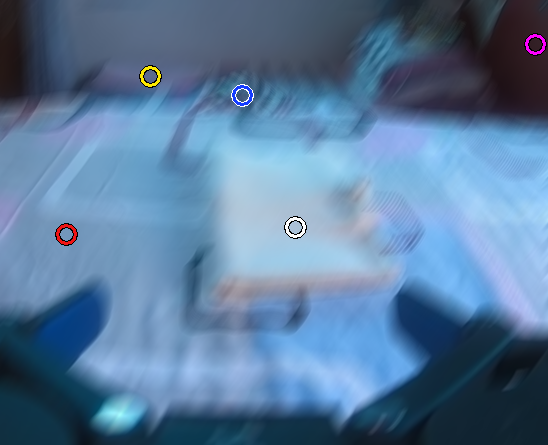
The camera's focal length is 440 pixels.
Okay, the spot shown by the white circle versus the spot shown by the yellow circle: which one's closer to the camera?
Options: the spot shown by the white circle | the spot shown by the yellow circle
the spot shown by the white circle
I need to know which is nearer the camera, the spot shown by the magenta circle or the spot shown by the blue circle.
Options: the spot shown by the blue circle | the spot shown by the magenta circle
the spot shown by the blue circle
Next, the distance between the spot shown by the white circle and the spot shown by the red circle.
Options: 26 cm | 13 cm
26 cm
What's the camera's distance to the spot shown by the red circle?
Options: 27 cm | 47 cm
47 cm
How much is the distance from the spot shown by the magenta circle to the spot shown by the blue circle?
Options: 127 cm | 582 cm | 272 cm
127 cm
